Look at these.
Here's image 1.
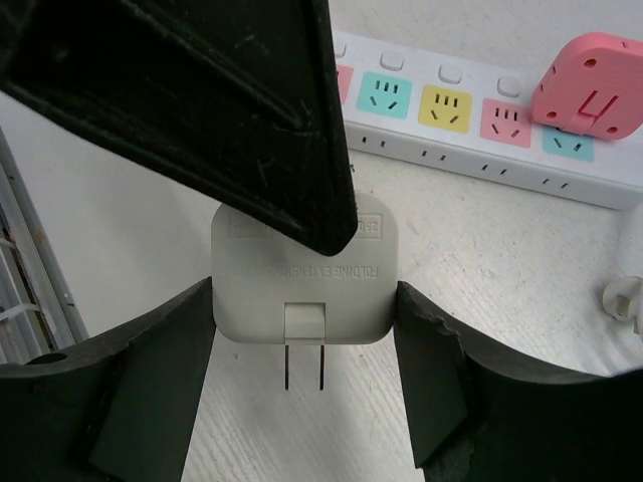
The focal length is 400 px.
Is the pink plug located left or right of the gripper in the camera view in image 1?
Right.
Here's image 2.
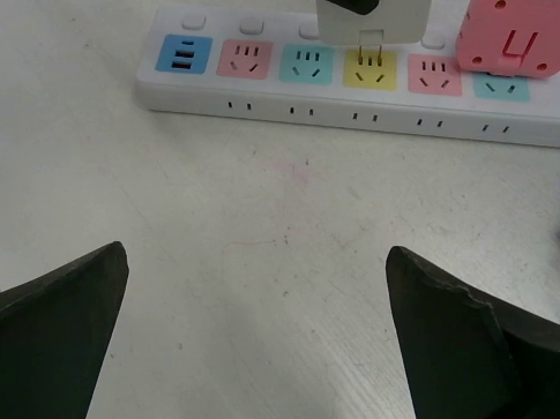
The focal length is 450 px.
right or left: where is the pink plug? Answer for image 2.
Right.
